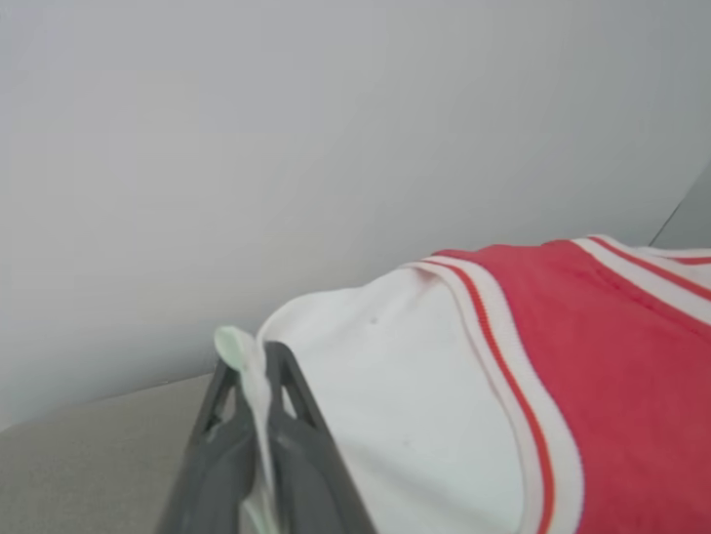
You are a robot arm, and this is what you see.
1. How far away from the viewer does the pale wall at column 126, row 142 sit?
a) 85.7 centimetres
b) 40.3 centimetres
b)
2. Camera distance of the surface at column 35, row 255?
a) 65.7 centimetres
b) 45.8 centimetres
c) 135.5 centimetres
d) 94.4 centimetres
b)
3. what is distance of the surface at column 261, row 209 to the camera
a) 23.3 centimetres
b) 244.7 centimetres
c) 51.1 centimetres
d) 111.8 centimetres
c)
